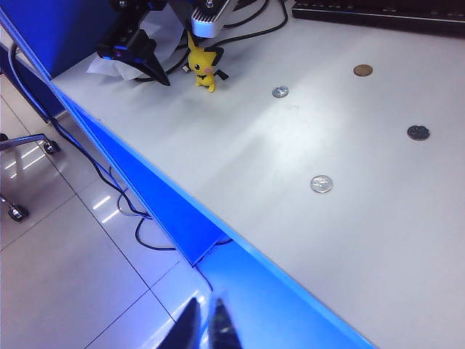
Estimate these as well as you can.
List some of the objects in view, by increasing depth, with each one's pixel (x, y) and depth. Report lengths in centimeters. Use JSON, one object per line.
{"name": "silver coin", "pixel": [322, 184], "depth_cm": 29.3}
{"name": "dark coin", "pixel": [416, 132], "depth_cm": 30.6}
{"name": "copper coin", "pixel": [362, 70], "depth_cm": 37.6}
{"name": "silver coin", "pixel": [280, 91], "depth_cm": 38.4}
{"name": "yellow pichu figurine", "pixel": [203, 61], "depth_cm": 38.6}
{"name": "black chair caster", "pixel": [17, 213], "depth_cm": 139.1}
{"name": "black chair caster", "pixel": [50, 147], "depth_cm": 165.5}

